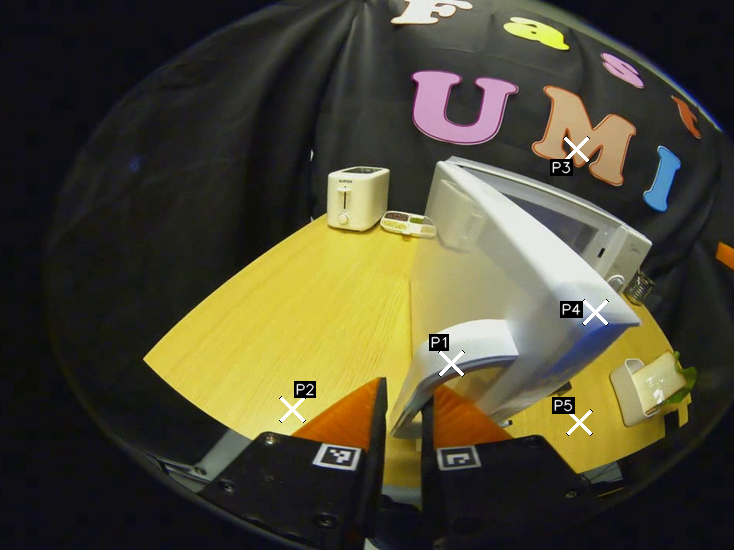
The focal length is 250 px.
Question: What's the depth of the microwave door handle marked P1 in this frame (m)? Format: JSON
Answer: {"result_m": 0.085}

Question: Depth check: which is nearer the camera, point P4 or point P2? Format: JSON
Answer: {"result": "point P4"}

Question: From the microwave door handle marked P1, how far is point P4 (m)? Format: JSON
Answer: {"result_m": 0.058}

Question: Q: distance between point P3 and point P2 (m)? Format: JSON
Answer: {"result_m": 0.893}

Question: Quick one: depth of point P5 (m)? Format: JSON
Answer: {"result_m": 0.165}

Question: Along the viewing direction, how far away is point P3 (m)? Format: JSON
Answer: {"result_m": 0.407}

